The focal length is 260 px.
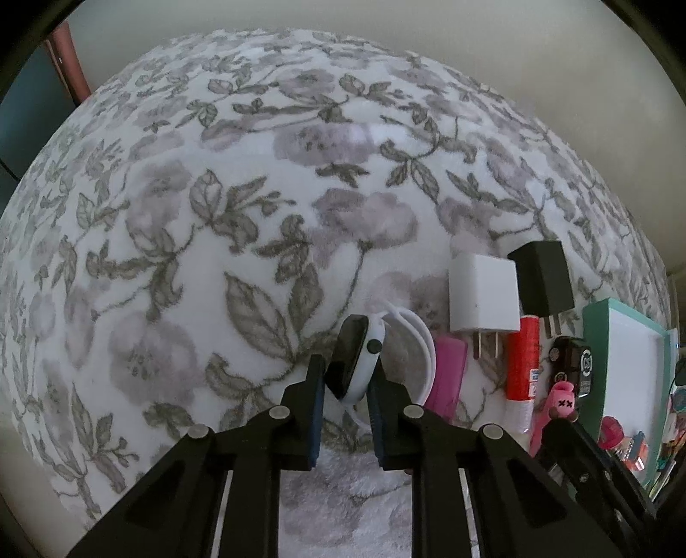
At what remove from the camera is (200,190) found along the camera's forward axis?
0.154m

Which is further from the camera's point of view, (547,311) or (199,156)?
(199,156)

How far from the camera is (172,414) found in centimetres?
11.5

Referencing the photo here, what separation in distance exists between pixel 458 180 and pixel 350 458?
204 mm

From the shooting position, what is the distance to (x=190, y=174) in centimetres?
15.6

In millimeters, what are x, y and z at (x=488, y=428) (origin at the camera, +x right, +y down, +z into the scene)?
(45, 41, 64)

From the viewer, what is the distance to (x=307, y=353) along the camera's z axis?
13.3 cm

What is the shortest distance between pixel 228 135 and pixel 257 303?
5.64 inches

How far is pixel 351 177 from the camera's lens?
16.7 cm

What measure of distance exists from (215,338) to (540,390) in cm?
21.3

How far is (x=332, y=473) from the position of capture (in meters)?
0.116

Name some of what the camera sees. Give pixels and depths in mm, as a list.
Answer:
- white smartwatch (353, 358): 102 mm
- floral blanket (193, 224): 147 mm

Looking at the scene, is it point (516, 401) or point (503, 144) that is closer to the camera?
point (516, 401)

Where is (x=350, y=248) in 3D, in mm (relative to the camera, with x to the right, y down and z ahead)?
(5, -27, 151)

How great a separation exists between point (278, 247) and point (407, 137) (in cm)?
13.9

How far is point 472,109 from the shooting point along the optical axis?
0.215m

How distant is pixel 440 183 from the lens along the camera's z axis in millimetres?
174
